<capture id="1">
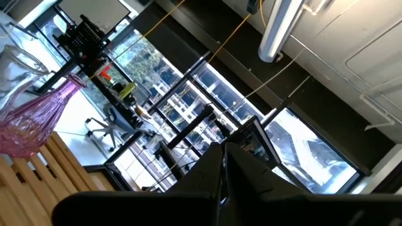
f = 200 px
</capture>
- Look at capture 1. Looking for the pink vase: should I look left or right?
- left
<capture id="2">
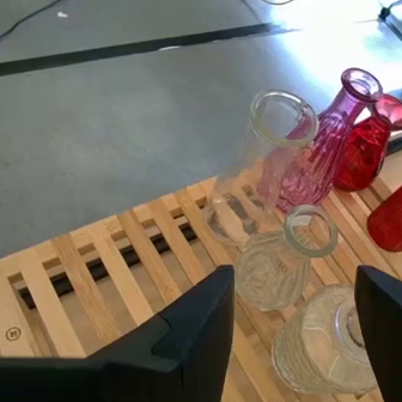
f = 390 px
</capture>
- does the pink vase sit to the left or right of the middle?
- right
